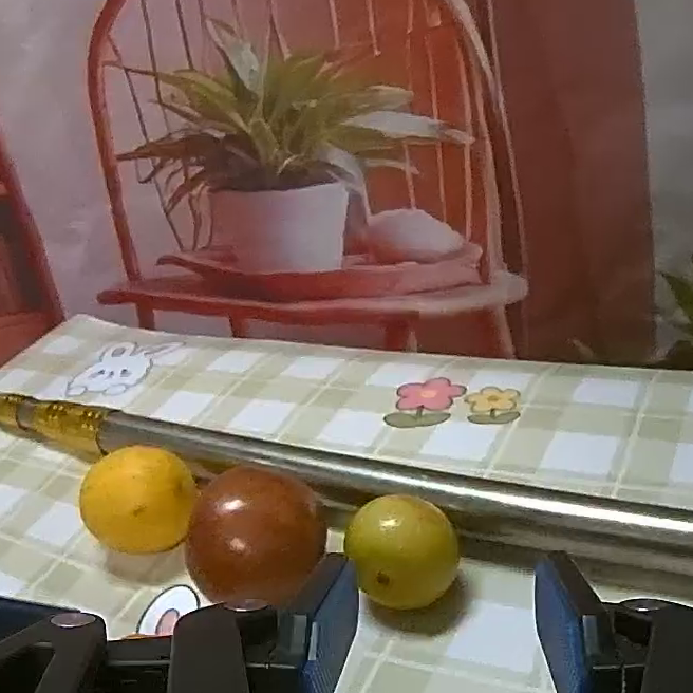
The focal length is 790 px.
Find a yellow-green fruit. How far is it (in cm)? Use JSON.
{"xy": [404, 544], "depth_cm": 30.7}
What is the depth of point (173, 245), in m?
0.765
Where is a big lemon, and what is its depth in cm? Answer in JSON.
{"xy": [139, 492], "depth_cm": 34.8}
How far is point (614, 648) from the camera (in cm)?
10.3
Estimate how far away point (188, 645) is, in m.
0.090
